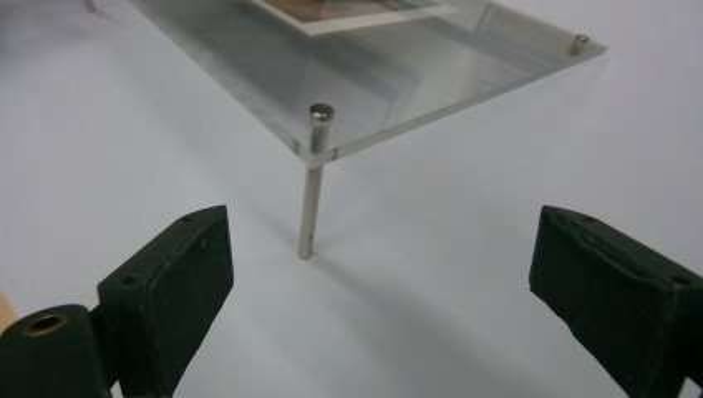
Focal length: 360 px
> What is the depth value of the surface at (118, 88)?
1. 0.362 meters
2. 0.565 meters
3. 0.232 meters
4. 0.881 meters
3
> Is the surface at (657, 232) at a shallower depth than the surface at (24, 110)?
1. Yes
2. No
1
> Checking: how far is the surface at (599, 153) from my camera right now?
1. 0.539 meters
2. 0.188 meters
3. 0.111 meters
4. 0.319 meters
2
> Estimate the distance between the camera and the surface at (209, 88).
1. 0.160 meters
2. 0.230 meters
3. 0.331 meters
2
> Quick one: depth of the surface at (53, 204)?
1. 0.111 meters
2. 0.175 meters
2
